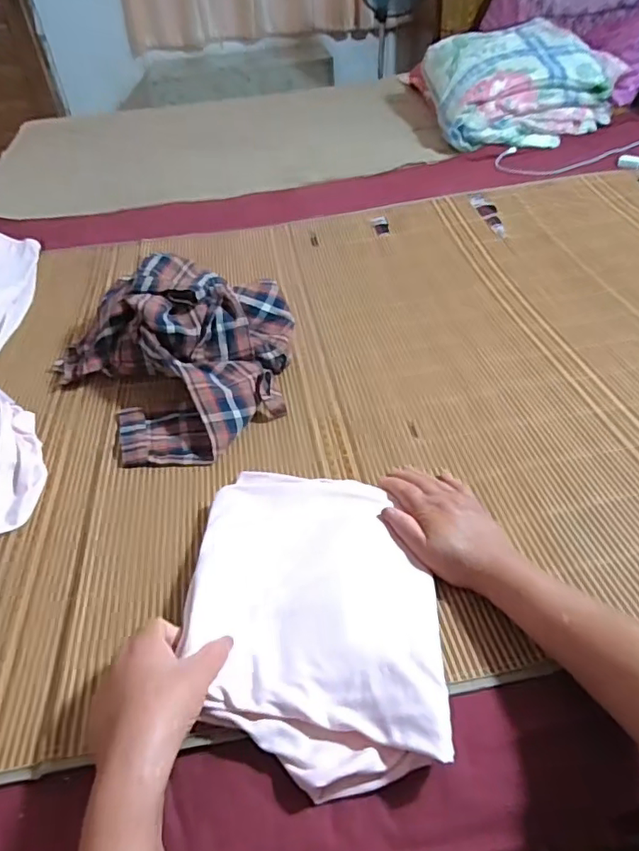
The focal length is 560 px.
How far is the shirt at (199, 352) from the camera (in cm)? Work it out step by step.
Edge pixels: (55, 363), (288, 363)
Physical size ≈ 32.0 cm
Size in the image = 288 - 55 = 233 px
Depth = focal length · physical size / size in the image = 560 · 32.0 / 233 = 76.9 cm
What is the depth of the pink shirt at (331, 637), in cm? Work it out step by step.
Edge pixels: (317, 477), (317, 803)
Physical size ≈ 29.5 cm
Size in the image = 803 - 477 = 326 px
Depth = focal length · physical size / size in the image = 560 · 29.5 / 326 = 50.7 cm
